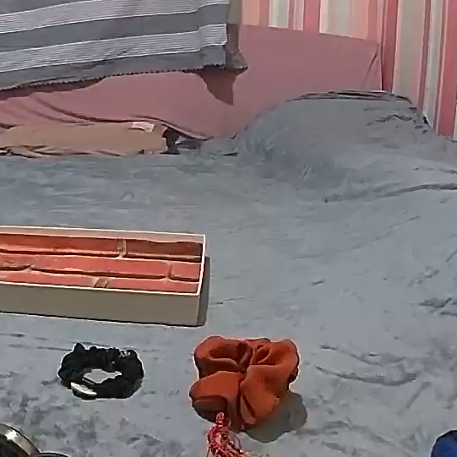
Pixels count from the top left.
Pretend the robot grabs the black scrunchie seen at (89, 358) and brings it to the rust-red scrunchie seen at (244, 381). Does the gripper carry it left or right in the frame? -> right
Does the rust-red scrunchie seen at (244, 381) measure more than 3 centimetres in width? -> yes
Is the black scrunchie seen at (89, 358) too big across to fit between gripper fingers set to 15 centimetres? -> no
